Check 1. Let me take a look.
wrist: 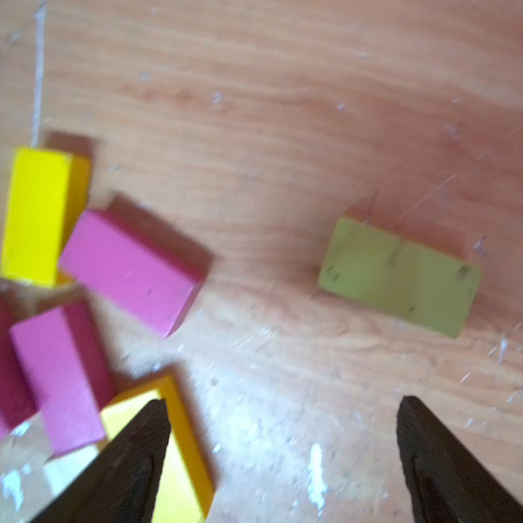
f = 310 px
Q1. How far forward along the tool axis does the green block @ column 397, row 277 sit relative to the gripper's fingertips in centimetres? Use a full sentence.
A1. Along where the gripper points, the separation between its tips and the green block @ column 397, row 277 is 4.9 cm.

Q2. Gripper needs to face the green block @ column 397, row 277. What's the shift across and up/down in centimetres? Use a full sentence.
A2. For a straight-on approach to the green block @ column 397, row 277, shift the end effector 4.6 cm to the right and 1.6 cm up.

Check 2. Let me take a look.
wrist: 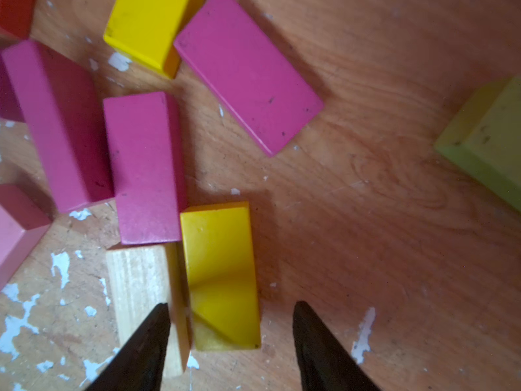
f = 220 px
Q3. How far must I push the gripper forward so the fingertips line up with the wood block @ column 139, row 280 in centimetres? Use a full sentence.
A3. The approach depth from the fingertips to the wood block @ column 139, row 280 is about 1.3 cm.

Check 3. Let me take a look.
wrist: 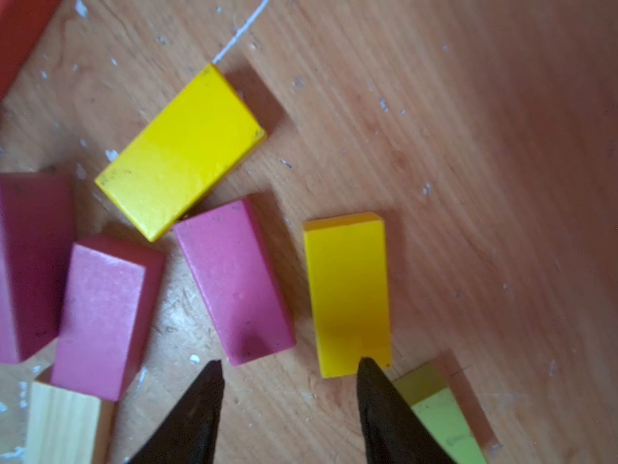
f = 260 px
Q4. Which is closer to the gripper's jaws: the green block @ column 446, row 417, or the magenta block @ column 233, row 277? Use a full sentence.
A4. Out of the green block @ column 446, row 417 and the magenta block @ column 233, row 277, the TCP is closer to the magenta block.

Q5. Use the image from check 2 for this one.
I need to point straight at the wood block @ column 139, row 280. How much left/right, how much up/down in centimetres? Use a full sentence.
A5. To center the wood block @ column 139, row 280 on the tool axis, the gripper moves 4.5 cm to the left and 0.6 cm up.

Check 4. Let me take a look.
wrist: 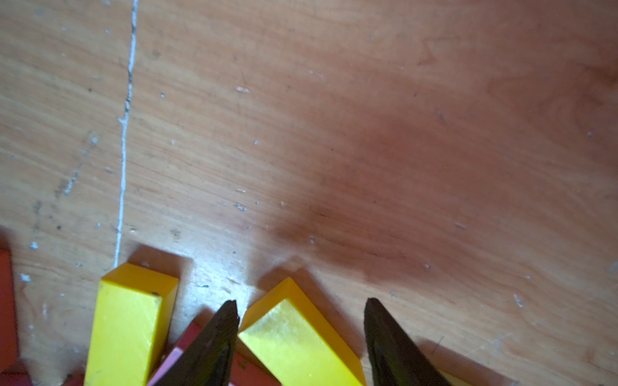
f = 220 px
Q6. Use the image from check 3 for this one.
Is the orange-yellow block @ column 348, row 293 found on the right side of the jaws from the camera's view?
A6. yes

